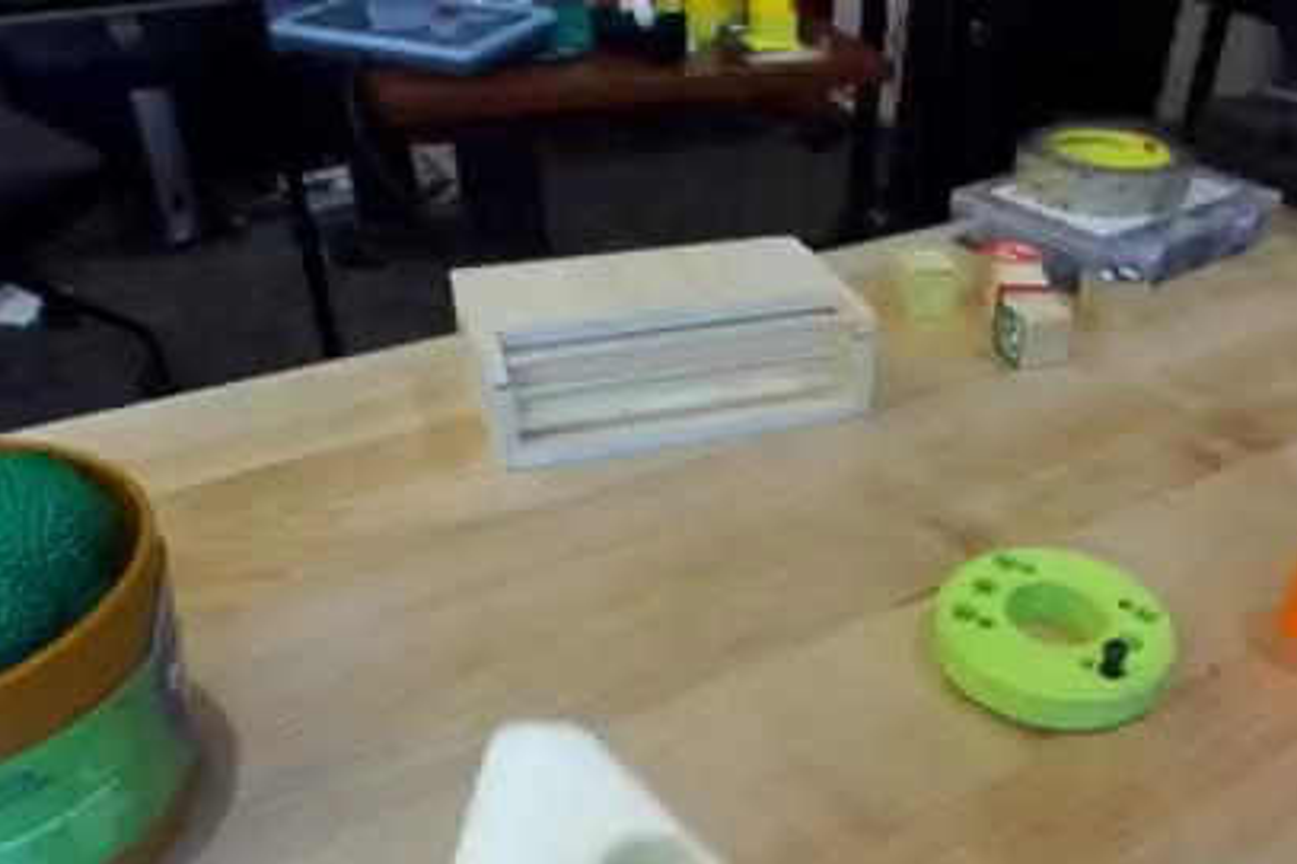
[INFO] the green disc at x=1050, y=623 measured width: 3 inches
[INFO] the green disc at x=1050, y=623 distance from lens: 18 inches
